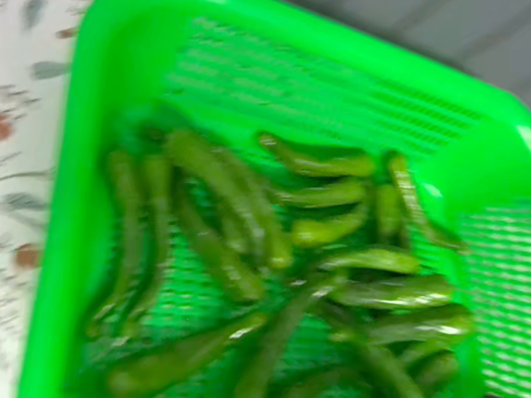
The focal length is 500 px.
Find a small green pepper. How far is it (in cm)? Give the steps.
Pixel: (170, 364)
Edges: (107, 393), (264, 314)
Apparent size = sqrt((264 - 107)^2 + (393 - 314)^2) = 176 px
Physical size: about 9.9 cm
Distance from the camera = focal length * physical size / apparent size = 500 * 9.9 / 176 = 28.1 cm
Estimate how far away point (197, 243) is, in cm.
31.1
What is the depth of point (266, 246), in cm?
32.2
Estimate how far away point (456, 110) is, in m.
0.378
